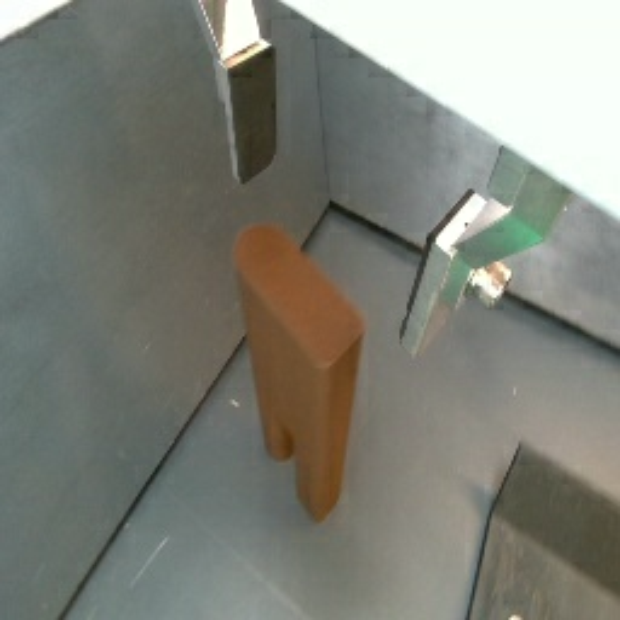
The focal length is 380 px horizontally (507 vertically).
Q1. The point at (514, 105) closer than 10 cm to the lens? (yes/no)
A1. yes

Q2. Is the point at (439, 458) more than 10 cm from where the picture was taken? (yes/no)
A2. yes

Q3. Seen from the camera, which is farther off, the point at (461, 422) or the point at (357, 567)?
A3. the point at (461, 422)

